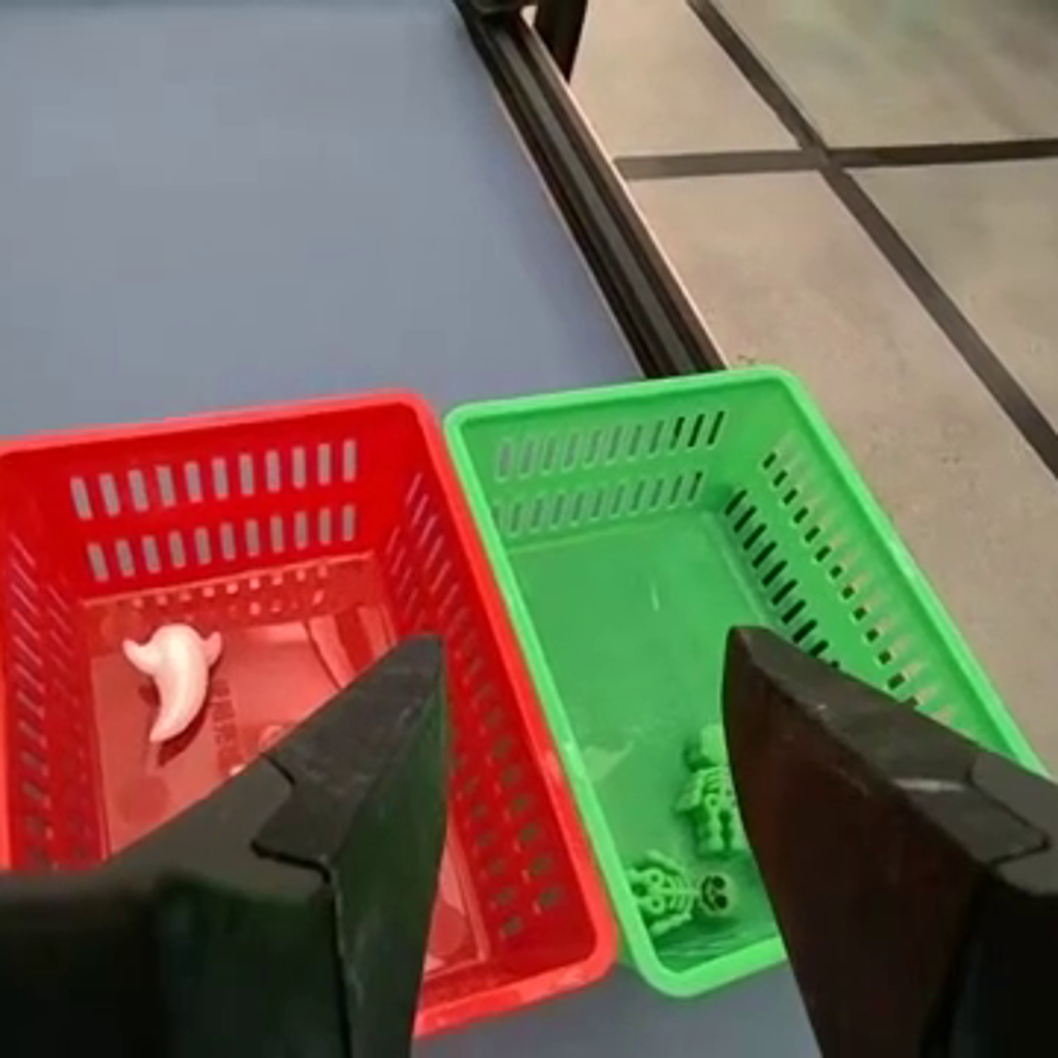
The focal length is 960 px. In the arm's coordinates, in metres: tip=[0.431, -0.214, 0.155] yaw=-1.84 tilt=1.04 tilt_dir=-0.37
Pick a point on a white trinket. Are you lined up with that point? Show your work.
White trinket: at (168, 683)
Spot straight below the gripper: (421, 998)
Gap right in the image ~ -0.070 m
Gap up in the image ~ 0.070 m
Image right, in the arm's axes = (cos(yaw), sin(yaw)) = (cos(-1.84), sin(-1.84)) = (-0.266, -0.964)
Image up, in the arm's axes = (-sin(yaw), cos(yaw)) = (0.964, -0.266)
Move = gap right * image right + gap up * image up = -0.070 * (-0.266, -0.964) + 0.070 * (0.964, -0.266) = (0.086, 0.049) m
Target = tip + move = (0.431, -0.214) + (0.086, 0.049) = (0.517, -0.165) m
Length of the move = sqrt(0.086**2 + 0.049**2) = 0.099 m
Lined up (within 0.02 m)? 0.099 >= 0.02, so no
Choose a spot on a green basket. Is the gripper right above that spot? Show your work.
Green basket: at (789, 468)
Spot straight below the gripper: (421, 998)
Gap right in the image ~ 0.101 m
Gap up in the image ~ 0.143 m
Image right, in the arm's axes = (cos(yaw), sin(yaw)) = (cos(-1.84), sin(-1.84)) = (-0.266, -0.964)
Image up, in the arm's axes = (-sin(yaw), cos(yaw)) = (0.964, -0.266)
Move = gap right * image right + gap up * image up = 0.101 * (-0.266, -0.964) + 0.143 * (0.964, -0.266) = (0.111, -0.135) m
Target = tip + move = (0.431, -0.214) + (0.111, -0.135) = (0.542, -0.349) m
Length of the move = sqrt(0.111**2 + (-0.135)**2) = 0.175 m
Lined up (within 0.02 m)? 0.175 >= 0.02, so no
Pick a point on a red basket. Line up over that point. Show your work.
Red basket: at (289, 504)
Spot straight below the gripper: (421, 998)
Gap right in the image ~ -0.046 m
Gap up in the image ~ 0.120 m
Image right, in the arm's axes = (cos(yaw), sin(yaw)) = (cos(-1.84), sin(-1.84)) = (-0.266, -0.964)
Image up, in the arm's axes = (-sin(yaw), cos(yaw)) = (0.964, -0.266)
Move = gap right * image right + gap up * image up = -0.046 * (-0.266, -0.964) + 0.120 * (0.964, -0.266) = (0.128, 0.012) m
Target = tip + move = (0.431, -0.214) + (0.128, 0.012) = (0.559, -0.202) m
Length of the move = sqrt(0.128**2 + 0.012**2) = 0.129 m
Lined up to begin with (within 0.02 m)? 0.129 >= 0.02, so no
